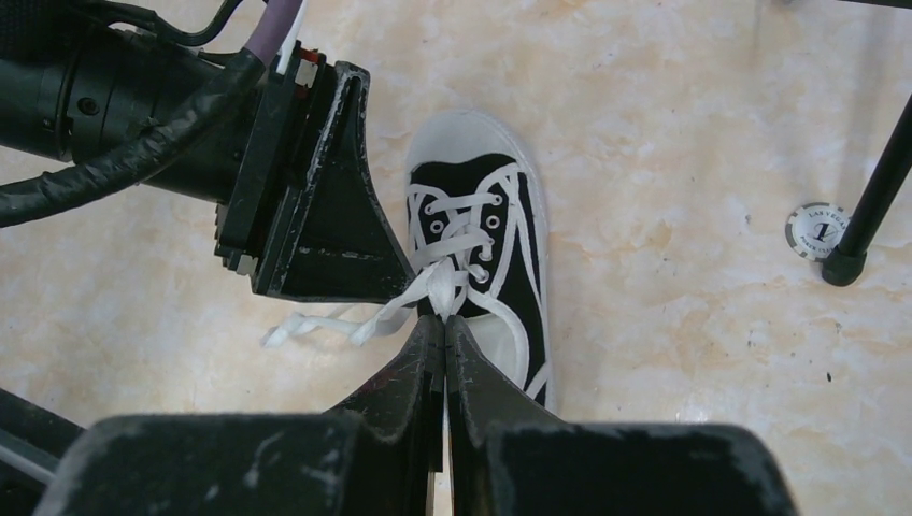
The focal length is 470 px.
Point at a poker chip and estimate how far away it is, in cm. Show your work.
Position in the image: (818, 220)
Edge pixels: (801, 255), (827, 203)
Size in the image = √((827 − 801)² + (255 − 203)²) = 58 px
Physical size ≈ 3.9 cm
Distance from the camera = focal length × physical size ÷ size in the image = 470 × 3.9 ÷ 58 = 31.6 cm
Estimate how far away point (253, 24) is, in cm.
43.9
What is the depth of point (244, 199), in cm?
18.1
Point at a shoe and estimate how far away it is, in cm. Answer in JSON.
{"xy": [473, 190], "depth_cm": 31.0}
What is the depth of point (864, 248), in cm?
26.6
